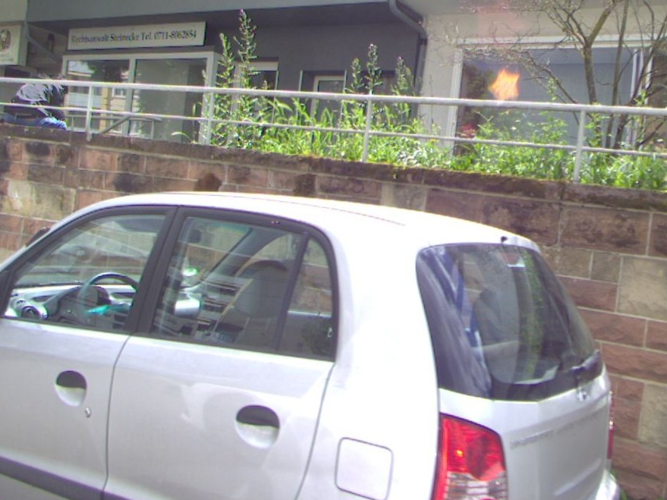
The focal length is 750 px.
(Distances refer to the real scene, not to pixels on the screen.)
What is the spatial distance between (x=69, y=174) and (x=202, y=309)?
3290 mm

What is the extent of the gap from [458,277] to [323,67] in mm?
10835

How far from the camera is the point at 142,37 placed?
14541 mm

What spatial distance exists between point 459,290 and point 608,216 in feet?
6.54

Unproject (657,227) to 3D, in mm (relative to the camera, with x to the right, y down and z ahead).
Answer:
(1709, -118, 3777)

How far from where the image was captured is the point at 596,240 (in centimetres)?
397

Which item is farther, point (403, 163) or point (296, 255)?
point (403, 163)

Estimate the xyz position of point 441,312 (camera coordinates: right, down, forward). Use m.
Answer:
(0.30, 0.17, 2.07)

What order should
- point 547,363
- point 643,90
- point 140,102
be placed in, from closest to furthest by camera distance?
point 547,363 < point 643,90 < point 140,102

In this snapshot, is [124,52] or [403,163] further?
[124,52]

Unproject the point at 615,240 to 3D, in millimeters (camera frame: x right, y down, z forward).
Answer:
(1529, -51, 3909)

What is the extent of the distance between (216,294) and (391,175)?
4.39ft

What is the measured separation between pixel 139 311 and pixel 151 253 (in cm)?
111

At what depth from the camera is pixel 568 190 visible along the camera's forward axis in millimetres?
4065

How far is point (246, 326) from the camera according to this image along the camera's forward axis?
421 centimetres

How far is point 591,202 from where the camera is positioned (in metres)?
3.99

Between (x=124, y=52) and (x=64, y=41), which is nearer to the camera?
(x=124, y=52)

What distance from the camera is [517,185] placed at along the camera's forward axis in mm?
4219

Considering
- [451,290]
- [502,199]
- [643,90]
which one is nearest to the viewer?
[451,290]

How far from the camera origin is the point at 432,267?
7.20 feet

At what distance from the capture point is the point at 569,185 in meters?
4.07

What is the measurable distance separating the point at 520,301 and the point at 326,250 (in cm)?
105

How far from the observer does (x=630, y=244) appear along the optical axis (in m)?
3.86
